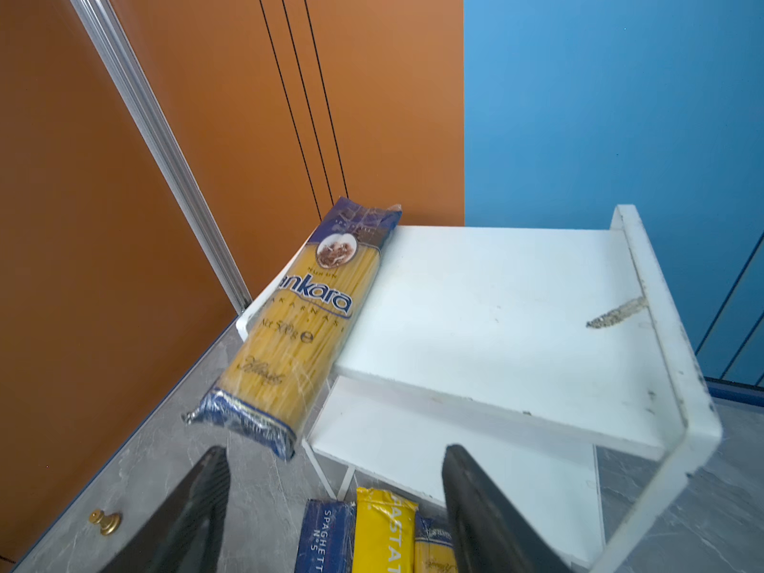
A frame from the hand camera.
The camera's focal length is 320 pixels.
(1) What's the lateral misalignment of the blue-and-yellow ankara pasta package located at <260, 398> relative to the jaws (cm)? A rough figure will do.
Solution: Left 5 centimeters
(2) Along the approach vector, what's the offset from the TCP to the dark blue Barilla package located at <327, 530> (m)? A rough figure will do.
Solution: 0.18 meters
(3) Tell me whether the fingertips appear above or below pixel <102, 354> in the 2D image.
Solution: Below
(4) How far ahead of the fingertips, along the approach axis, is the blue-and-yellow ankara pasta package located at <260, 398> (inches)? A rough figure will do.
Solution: 3 inches
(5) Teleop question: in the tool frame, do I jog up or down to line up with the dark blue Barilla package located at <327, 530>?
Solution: Down
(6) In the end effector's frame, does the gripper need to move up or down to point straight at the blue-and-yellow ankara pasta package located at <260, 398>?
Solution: Down
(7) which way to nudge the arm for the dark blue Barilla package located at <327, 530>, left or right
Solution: Left
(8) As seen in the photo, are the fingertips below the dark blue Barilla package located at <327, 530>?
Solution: No
